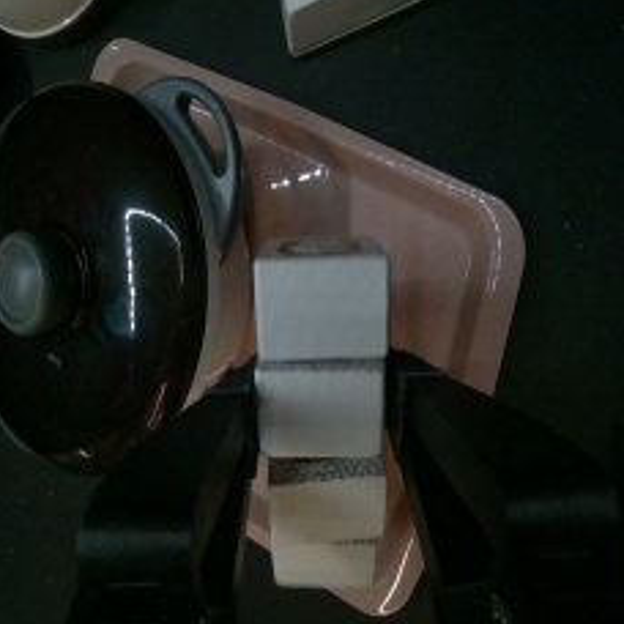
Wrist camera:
**Give the pixel coordinates of the black lidded pot. Format: JSON**
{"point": [86, 272]}

